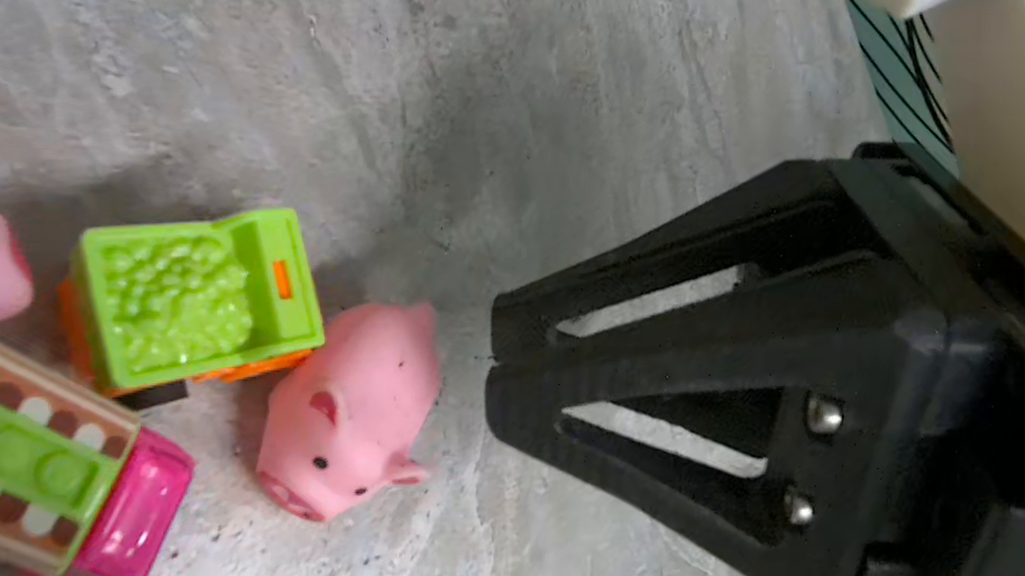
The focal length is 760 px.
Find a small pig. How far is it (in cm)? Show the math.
Pixel: (353, 400)
Edges: (269, 398), (425, 420)
Span in the image = sqrt((425 - 269)^2 + (420 - 398)^2) = 158 px
Physical span ≈ 3.3 cm
Depth = focal length * physical span / span in the image = 760 * 3.3 / 158 = 15.9 cm
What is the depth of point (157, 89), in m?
0.16
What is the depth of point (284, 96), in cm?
18.3
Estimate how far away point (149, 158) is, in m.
0.16
